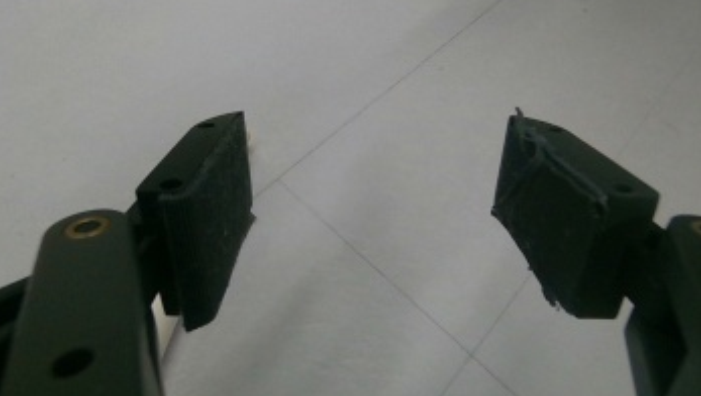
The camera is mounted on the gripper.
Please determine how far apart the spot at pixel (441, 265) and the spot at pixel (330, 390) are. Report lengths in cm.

About 5.6 cm.

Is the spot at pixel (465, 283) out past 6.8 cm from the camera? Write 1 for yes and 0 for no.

1

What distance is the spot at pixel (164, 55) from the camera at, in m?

About 0.194 m.

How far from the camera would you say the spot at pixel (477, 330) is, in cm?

About 14.7 cm.

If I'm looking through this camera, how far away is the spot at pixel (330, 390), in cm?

About 13.4 cm.

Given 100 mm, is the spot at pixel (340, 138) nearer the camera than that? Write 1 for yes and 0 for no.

0

